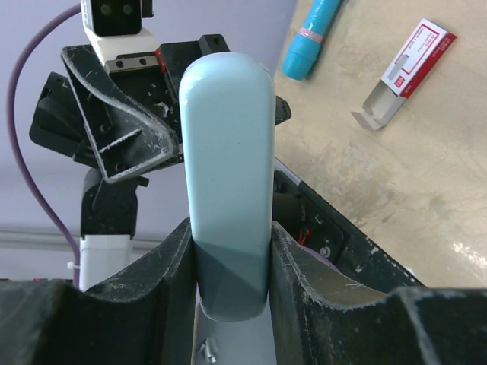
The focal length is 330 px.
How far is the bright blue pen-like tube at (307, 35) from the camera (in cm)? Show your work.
Actual size ≈ 3.6 cm
Opposite edges: (298, 31), (321, 41)
Apparent size = √((321 - 298)² + (41 - 31)²) = 25 px
Depth = focal length · actual size / apparent size = 330 · 3.6 / 25 = 47.5 cm
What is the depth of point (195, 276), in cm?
12.2
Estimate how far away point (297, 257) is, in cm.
9.8
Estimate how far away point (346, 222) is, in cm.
40.2
